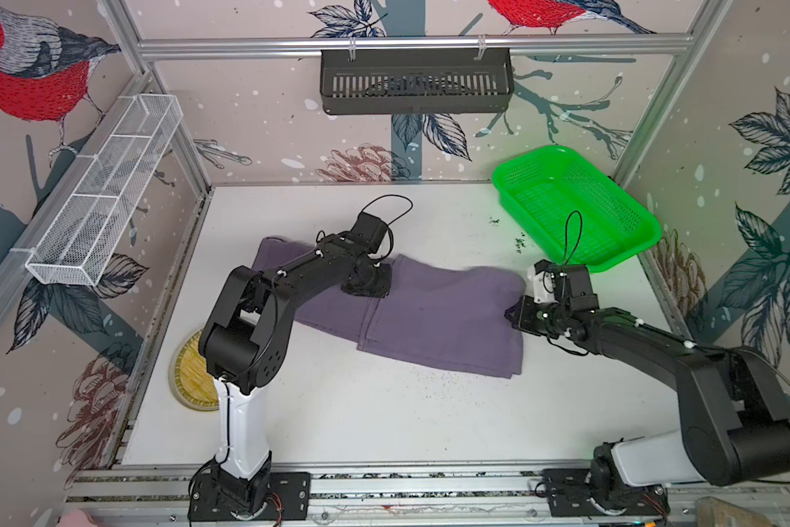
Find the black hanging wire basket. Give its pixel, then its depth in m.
(353, 82), 0.973 m
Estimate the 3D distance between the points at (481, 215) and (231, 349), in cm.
80.1
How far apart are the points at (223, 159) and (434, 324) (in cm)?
75.9
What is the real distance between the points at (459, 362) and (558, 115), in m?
0.684
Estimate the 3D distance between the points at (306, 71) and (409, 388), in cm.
75.4
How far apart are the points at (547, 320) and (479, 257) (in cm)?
30.3
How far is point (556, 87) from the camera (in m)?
1.069
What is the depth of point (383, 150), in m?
1.224
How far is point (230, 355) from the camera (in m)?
0.527
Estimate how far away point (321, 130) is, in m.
1.179
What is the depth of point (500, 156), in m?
1.235
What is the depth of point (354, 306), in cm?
96.8
